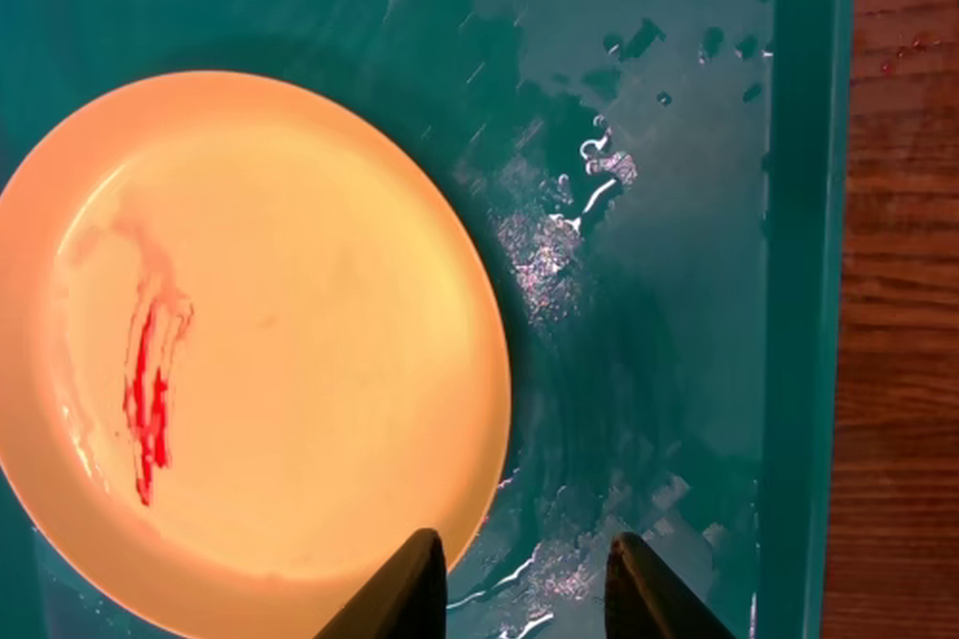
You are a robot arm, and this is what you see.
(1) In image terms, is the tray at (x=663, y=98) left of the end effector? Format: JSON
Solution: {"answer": false}
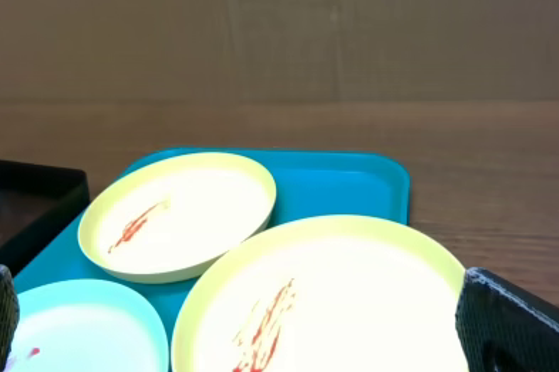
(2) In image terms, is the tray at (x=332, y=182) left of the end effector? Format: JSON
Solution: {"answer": false}
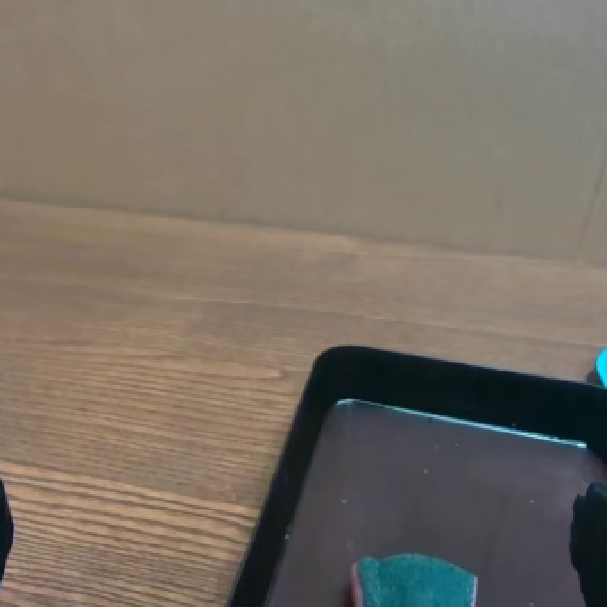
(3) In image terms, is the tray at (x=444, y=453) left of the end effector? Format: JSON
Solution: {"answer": false}
